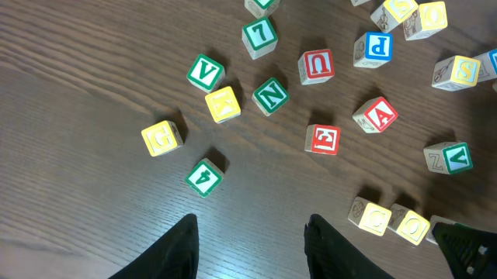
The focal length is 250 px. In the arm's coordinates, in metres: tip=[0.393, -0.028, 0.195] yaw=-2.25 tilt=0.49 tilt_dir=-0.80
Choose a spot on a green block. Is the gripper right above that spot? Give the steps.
Green block: pixel (204, 178)
Spot straight below the gripper: (238, 173)
Gap right in the image ≈ -0.037 m
Gap up in the image ≈ -0.003 m
Image right, in the arm's axes = (cos(yaw), sin(yaw)) = (cos(-2.25), sin(-2.25)) = (-0.628, -0.778)
Image up, in the arm's axes = (-sin(yaw), cos(yaw)) = (0.778, -0.628)
Move = gap right · image right + gap up · image up = -0.037 · (-0.628, -0.778) + (-0.003) · (0.778, -0.628) = (0.021, 0.031) m
Target = tip + move = (0.393, -0.028) + (0.021, 0.031) = (0.414, 0.003) m
Length of the move = √(0.021² + 0.031²) = 0.037 m
Lined up (within 0.02 m)? 0.037 ≥ 0.02, so no
